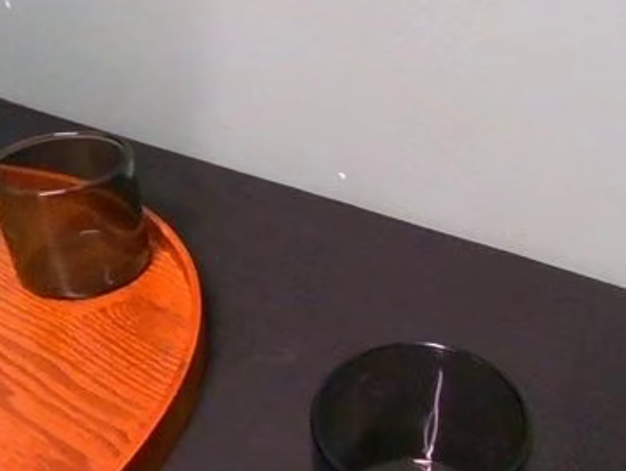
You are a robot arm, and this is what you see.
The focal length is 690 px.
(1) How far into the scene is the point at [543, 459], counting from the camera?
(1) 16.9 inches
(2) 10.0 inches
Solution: (2) 10.0 inches
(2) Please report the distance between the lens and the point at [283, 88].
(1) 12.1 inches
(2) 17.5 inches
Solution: (2) 17.5 inches
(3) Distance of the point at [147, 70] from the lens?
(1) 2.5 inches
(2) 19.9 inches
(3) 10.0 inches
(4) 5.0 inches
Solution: (2) 19.9 inches
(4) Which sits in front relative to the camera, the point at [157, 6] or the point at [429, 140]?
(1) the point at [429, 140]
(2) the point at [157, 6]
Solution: (1) the point at [429, 140]
